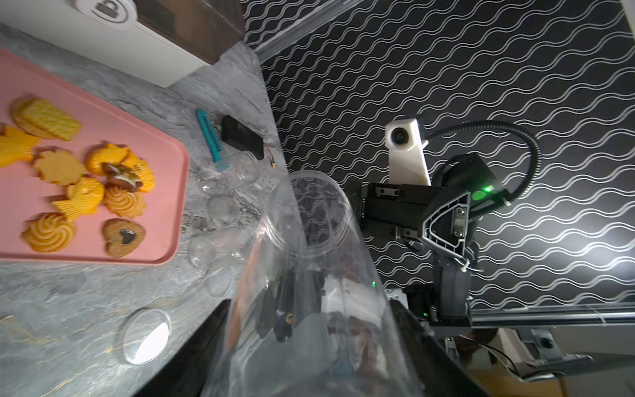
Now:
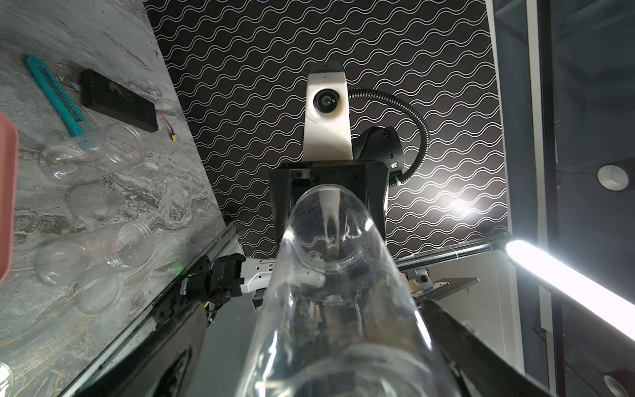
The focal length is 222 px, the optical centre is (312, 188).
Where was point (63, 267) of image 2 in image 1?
[202, 255]
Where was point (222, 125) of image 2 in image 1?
[310, 154]
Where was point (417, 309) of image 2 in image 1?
moved
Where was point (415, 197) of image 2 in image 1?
[526, 234]
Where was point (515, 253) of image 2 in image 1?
out of view
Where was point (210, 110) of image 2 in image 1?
[301, 142]
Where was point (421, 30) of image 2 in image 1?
[525, 46]
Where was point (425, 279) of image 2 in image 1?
[548, 344]
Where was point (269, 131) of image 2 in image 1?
[352, 159]
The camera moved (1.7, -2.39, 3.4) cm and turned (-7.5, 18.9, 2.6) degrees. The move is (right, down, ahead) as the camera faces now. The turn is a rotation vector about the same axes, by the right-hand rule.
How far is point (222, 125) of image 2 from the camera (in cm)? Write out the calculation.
Match in image 1: (310, 154)
Lens distortion: small
Without the rotation = (310, 154) rotated by (7.5, -18.9, -2.6) degrees = (230, 122)
Disparity in x = 230 - 222 = 8 px, too small to triangulate
Depth by eye ≈ 74.6 cm
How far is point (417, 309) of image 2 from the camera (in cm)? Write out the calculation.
Match in image 1: it moved, so can't triangulate
Depth by eye ≈ 9.4 cm
